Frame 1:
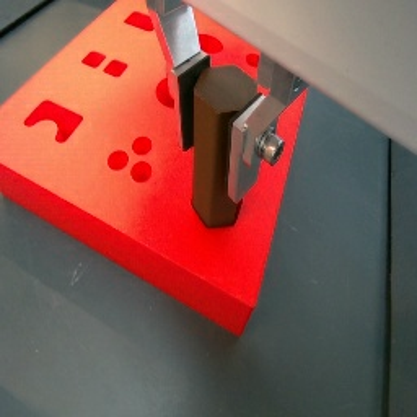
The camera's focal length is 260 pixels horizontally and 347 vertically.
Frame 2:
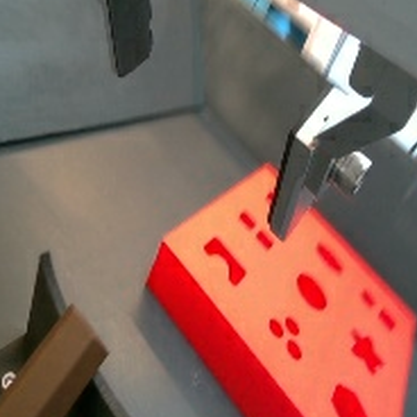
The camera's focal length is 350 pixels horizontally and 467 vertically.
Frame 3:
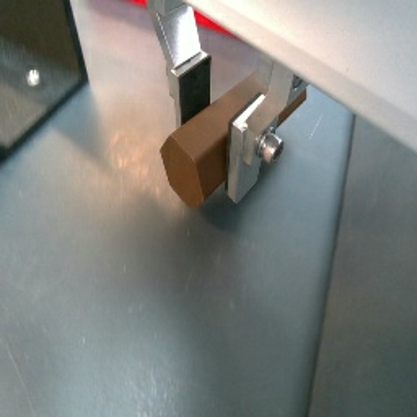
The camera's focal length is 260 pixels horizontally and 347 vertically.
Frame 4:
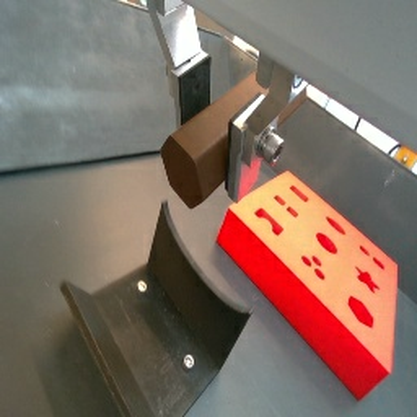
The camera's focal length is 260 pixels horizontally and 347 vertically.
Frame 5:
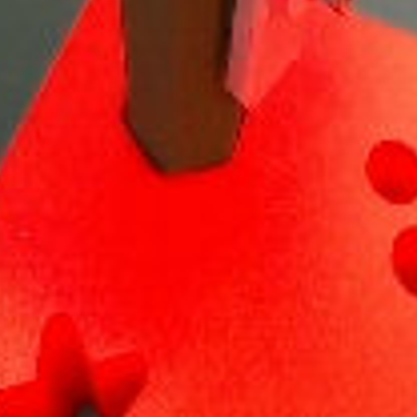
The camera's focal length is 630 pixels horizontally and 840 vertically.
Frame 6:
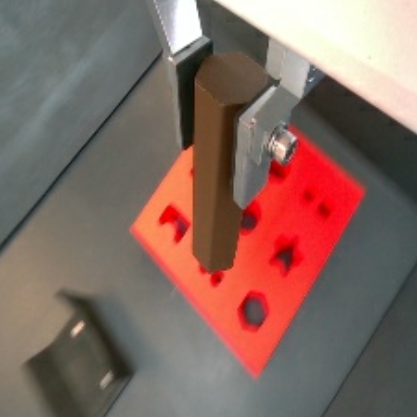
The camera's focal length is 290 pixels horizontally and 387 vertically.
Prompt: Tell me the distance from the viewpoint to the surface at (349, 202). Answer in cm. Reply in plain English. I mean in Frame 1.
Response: The depth of the surface at (349, 202) is 24 cm.

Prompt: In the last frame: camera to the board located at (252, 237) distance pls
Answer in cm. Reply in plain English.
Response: The board located at (252, 237) is at a depth of 39 cm.

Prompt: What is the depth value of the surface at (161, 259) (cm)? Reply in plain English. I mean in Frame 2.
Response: Along the camera's viewing axis, the surface at (161, 259) is 33 cm out.

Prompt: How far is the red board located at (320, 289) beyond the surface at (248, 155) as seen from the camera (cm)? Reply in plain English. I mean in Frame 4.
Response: Behind the surface at (248, 155), at a greater camera distance, sits the red board located at (320, 289), by 20 cm.

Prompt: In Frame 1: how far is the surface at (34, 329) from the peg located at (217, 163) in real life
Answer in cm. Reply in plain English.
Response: Taking depth into account, the peg located at (217, 163) and the surface at (34, 329) are 15 cm apart.

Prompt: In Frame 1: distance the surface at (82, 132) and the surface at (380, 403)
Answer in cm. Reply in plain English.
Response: The distance of the surface at (82, 132) from the surface at (380, 403) is about 25 cm.

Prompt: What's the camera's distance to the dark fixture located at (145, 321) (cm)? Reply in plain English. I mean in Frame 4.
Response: Seen from the camera, the dark fixture located at (145, 321) lies at a depth of 25 cm.

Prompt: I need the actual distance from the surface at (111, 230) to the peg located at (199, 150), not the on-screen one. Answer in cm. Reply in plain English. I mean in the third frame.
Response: The surface at (111, 230) and the peg located at (199, 150) are 6 cm apart.

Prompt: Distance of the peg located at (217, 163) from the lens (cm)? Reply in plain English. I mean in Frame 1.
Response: Seen from the camera, the peg located at (217, 163) lies at a depth of 14 cm.

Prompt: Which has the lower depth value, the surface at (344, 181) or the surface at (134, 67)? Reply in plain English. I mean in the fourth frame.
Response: In the comparison between the surface at (344, 181) and the surface at (134, 67), the closer to the camera is the surface at (134, 67).

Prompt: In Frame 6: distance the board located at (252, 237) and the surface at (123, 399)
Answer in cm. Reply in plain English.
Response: The segment joining the board located at (252, 237) and the surface at (123, 399) has a length of 26 cm.

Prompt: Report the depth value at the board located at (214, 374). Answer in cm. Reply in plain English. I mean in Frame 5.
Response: The board located at (214, 374) is at a depth of 15 cm.

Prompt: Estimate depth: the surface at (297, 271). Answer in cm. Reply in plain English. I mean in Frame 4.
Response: The distance between the lens and the surface at (297, 271) is 32 cm.

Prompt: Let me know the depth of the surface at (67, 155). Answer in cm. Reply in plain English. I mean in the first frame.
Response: Looking through the camera, the surface at (67, 155) is about 18 cm away.

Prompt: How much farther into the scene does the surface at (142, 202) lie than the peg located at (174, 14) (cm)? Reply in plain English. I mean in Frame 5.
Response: Seen from the camera, the surface at (142, 202) lies further off than the peg located at (174, 14) by about 4 cm.

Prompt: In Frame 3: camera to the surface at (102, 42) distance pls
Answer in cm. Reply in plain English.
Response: The z-distance from the camera to the surface at (102, 42) is 24 cm.

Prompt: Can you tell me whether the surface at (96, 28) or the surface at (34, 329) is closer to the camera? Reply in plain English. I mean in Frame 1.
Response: Depth-wise, of the surface at (96, 28) and the surface at (34, 329), the nearer is the surface at (34, 329).

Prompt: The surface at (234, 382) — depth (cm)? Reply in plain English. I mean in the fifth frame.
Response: Along the camera's viewing axis, the surface at (234, 382) is 15 cm out.

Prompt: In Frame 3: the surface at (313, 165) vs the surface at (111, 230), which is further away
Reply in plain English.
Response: Of the surface at (313, 165) and the surface at (111, 230), the one farther from the camera is the surface at (313, 165).

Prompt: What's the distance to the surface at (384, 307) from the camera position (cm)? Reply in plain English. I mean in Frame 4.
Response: The depth of the surface at (384, 307) is 34 cm.

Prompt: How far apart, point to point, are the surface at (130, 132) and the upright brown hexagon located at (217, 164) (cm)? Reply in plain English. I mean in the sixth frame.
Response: A string stretched from the surface at (130, 132) to the upright brown hexagon located at (217, 164) would measure 42 cm.

